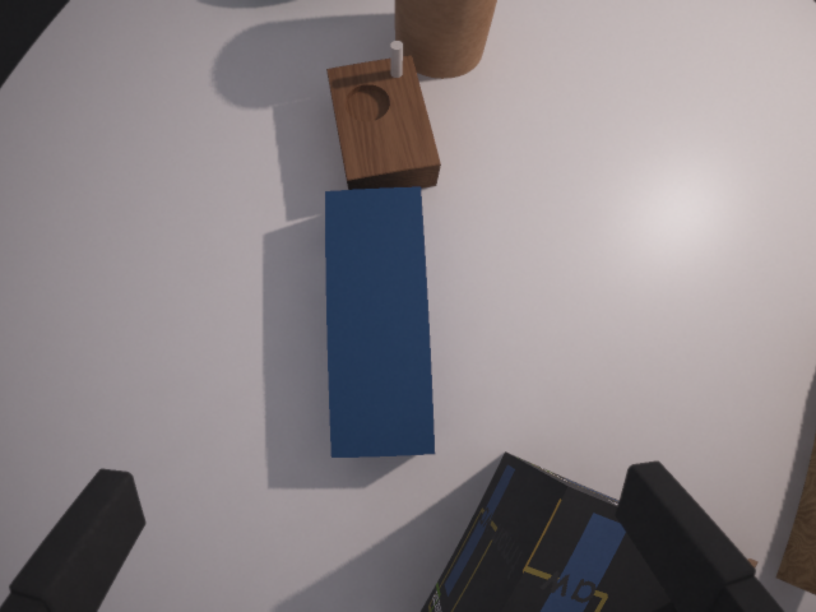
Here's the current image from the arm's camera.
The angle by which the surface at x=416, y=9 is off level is 90°.
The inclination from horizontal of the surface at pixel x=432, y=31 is 90°.
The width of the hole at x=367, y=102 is 0.9 inches.
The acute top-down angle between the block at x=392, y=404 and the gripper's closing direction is 88°.
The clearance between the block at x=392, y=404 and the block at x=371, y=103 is 0.2 inches.
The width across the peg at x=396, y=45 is 0.2 inches.
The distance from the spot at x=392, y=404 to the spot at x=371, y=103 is 5.9 inches.
